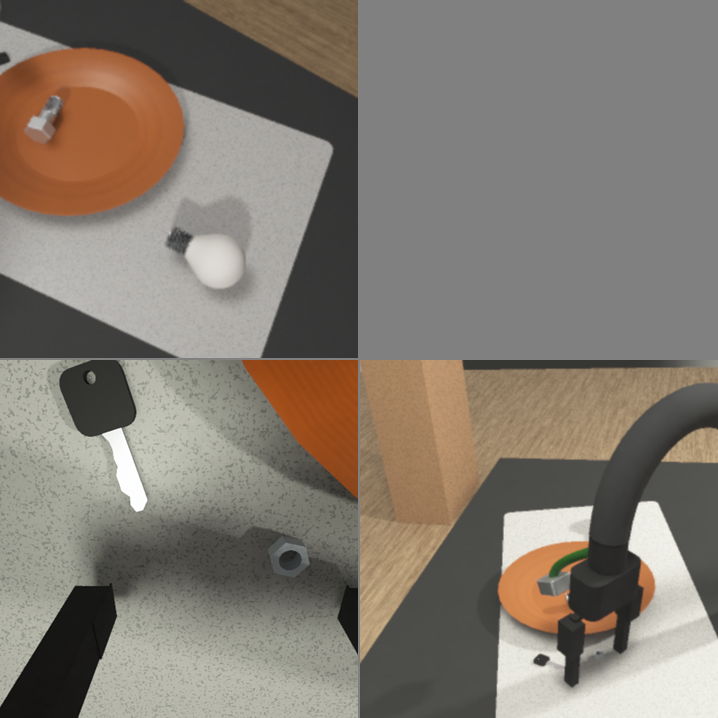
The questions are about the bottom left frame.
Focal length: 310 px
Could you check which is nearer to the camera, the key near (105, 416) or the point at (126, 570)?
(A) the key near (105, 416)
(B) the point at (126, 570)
A
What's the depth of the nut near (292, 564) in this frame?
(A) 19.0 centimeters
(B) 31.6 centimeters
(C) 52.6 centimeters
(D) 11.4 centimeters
D
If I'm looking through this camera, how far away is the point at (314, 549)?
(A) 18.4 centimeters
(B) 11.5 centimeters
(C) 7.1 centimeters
B
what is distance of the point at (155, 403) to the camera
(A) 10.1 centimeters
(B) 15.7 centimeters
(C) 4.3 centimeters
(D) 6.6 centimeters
A
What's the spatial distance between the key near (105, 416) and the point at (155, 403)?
1.7 centimeters
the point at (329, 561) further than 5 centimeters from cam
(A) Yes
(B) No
A
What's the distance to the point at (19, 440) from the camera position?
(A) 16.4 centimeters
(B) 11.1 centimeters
B
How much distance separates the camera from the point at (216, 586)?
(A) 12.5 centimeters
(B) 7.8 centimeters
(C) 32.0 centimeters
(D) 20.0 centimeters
A
